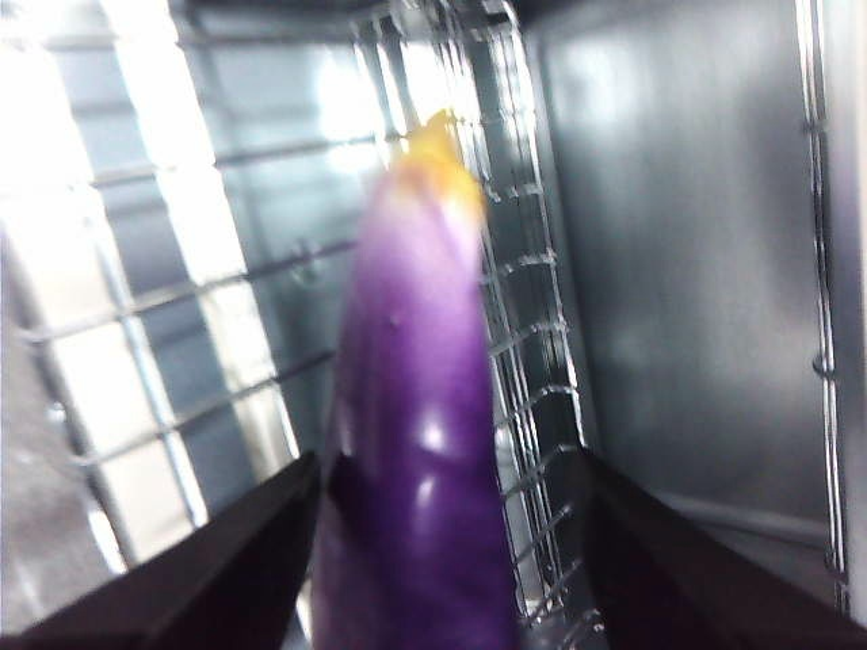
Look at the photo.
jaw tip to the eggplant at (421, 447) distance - 1.4cm.
